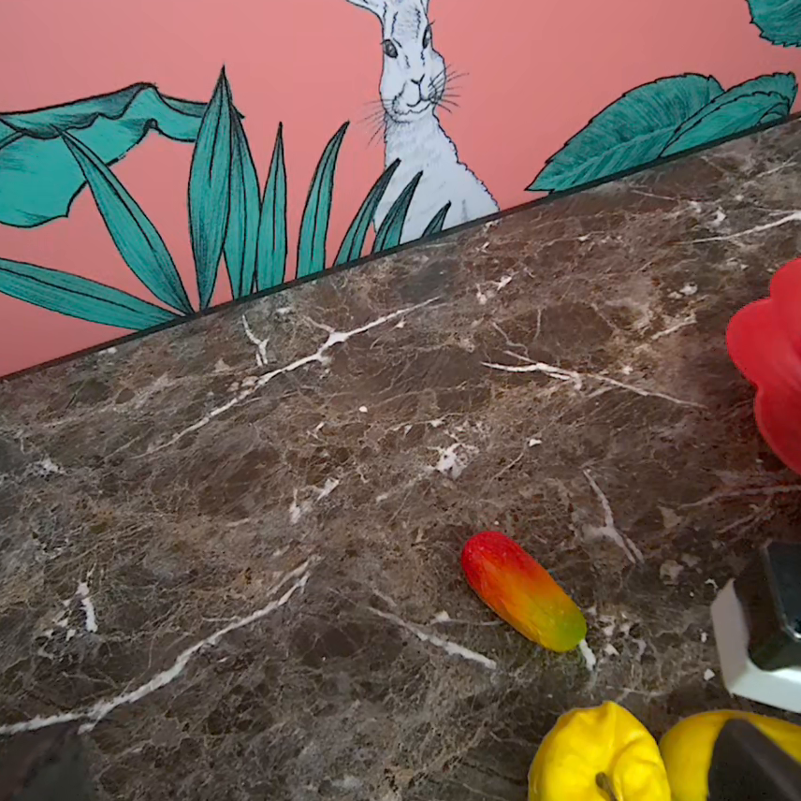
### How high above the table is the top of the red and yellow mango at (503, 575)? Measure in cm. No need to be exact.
4

